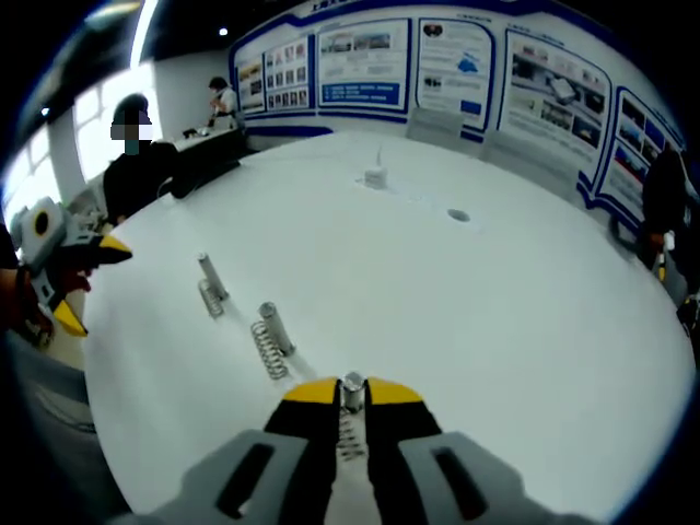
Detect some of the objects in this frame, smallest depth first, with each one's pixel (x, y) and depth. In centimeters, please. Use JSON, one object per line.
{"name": "metal coil spring", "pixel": [350, 446], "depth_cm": 12.5}
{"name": "metal coil spring", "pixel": [269, 351], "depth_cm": 17.7}
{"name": "white plastic device", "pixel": [375, 177], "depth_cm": 39.7}
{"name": "grey chair", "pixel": [428, 126], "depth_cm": 152.0}

